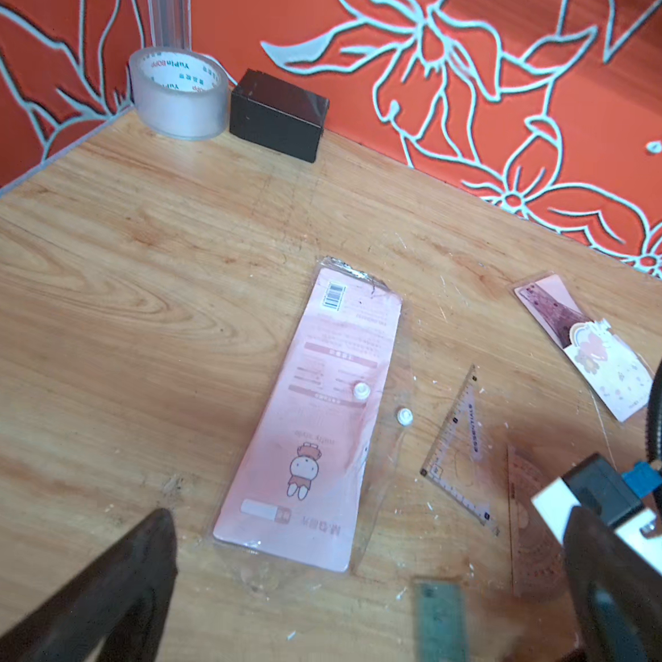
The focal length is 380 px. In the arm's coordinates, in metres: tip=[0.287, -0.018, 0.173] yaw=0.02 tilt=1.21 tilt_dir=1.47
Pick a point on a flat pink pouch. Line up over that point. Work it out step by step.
Flat pink pouch: pixel (319, 417)
Going straight down, the gripper lands at: (277, 602)
Error right in the image ≈ 0.014 m
Error up in the image ≈ 0.102 m
Image right, in the arm's axes = (cos(yaw), sin(yaw)) = (cos(0.02), sin(0.02)) = (1.000, 0.020)
Image up, in the arm's axes = (-sin(yaw), cos(yaw)) = (-0.020, 1.000)
Move = error right × image right + error up × image up = 0.014 × (1.000, 0.020) + 0.102 × (-0.020, 1.000) = (0.012, 0.102) m
Target = tip + move = (0.287, -0.018) + (0.012, 0.102) = (0.299, 0.084) m
Distance to move = √(0.012² + 0.102²) = 0.103 m
Lined up before the move (within 0.02 m)? 0.103 ≥ 0.02, so no
